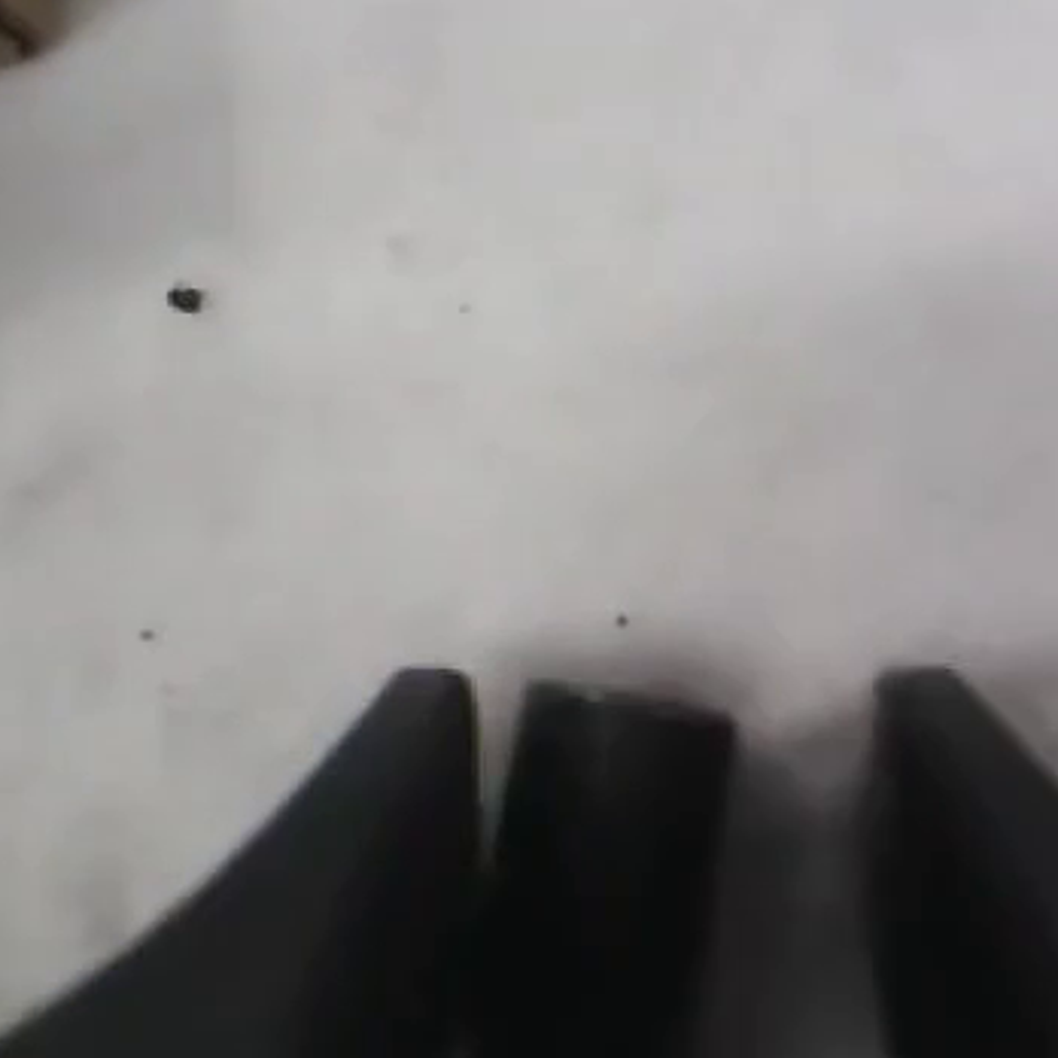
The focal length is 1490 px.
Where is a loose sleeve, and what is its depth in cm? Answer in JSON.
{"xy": [597, 880], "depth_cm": 11.0}
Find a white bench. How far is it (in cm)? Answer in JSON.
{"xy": [925, 162], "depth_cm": 14.0}
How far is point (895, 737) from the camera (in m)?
0.108
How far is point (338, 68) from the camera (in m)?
0.153
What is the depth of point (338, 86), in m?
0.152
